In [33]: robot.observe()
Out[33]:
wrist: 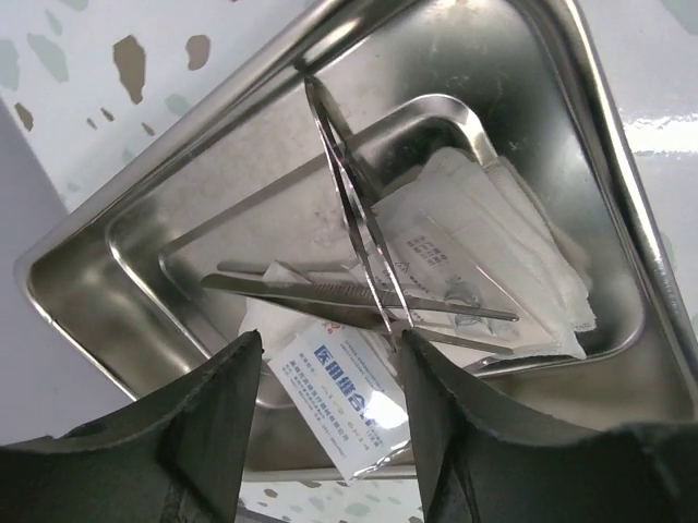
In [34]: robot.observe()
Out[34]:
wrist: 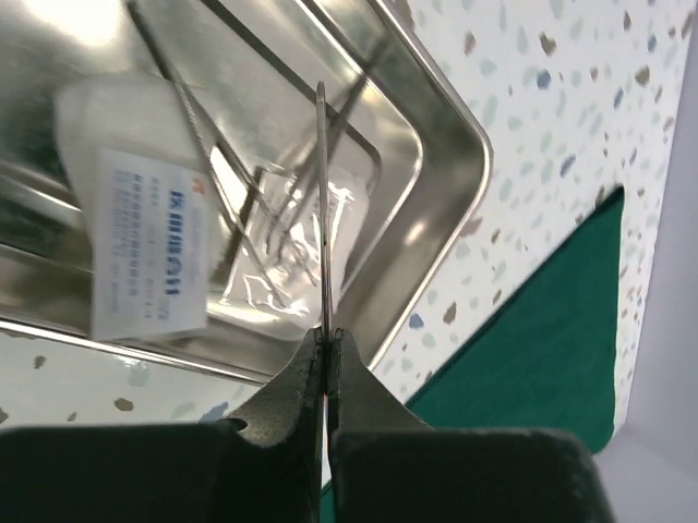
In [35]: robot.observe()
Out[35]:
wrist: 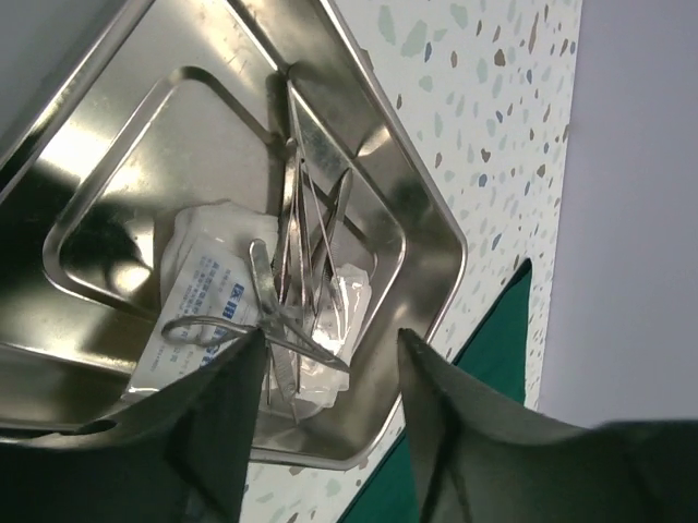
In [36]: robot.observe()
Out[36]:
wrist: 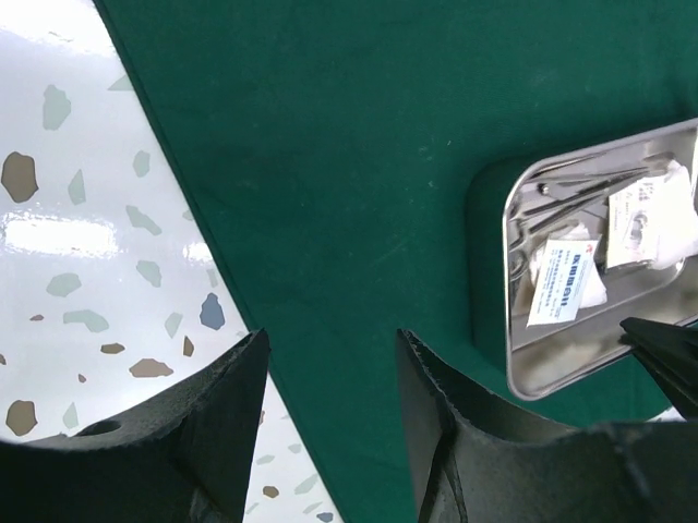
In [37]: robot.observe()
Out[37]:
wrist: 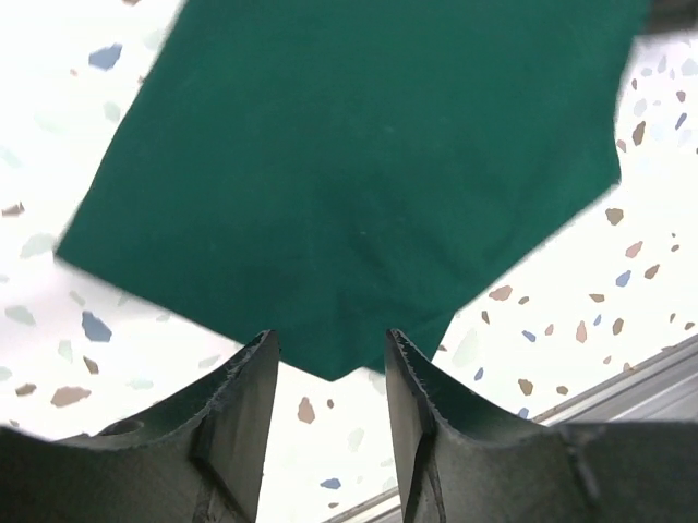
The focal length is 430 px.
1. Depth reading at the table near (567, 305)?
13.8 inches
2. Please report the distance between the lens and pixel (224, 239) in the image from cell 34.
7.5 inches
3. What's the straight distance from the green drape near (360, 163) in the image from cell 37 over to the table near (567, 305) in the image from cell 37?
8.4 inches
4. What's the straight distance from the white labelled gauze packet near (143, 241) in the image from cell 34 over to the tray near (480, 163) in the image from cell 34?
6.4 inches
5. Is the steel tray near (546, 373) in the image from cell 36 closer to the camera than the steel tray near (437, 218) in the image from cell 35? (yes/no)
no
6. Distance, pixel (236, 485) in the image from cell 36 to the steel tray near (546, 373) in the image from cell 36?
10.8 inches
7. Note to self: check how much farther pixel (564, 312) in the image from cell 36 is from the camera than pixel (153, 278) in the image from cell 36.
4.1 inches
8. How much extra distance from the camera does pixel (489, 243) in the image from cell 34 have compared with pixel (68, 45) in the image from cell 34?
7.5 inches
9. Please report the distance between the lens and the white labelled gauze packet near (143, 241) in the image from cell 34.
5.9 inches
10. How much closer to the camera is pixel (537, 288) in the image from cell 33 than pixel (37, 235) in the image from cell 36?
1.8 inches
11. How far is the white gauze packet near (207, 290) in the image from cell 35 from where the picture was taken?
6.6 inches
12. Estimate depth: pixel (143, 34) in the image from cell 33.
5.9 inches
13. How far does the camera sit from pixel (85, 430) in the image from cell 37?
10.1 inches
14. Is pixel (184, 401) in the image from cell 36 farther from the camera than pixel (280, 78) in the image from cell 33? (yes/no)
no
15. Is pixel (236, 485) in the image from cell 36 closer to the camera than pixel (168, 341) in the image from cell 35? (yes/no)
yes
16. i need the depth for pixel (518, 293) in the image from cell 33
5.6 inches
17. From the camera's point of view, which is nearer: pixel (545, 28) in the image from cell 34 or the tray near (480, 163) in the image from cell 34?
the tray near (480, 163) in the image from cell 34
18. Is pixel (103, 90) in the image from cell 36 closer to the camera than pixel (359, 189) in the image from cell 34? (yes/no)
yes
